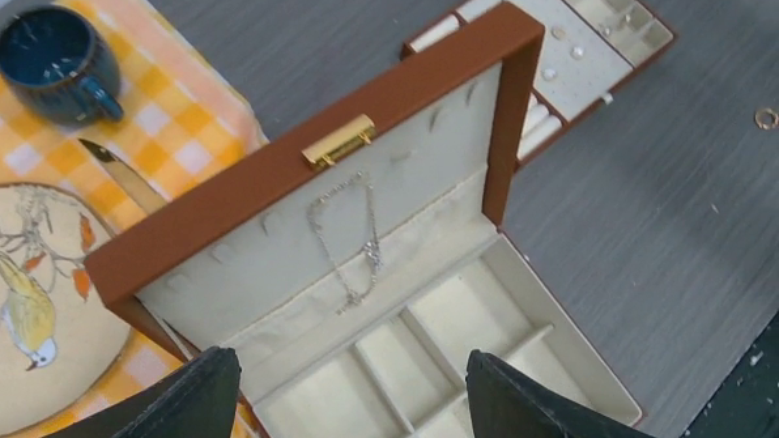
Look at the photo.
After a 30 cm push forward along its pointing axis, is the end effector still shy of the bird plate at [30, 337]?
No
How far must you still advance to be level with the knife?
About 27.4 cm
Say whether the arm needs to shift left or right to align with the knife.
Left
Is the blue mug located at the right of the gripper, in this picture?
No
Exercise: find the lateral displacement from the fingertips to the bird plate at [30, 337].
Left by 25.5 cm
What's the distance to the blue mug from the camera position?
About 42.5 cm
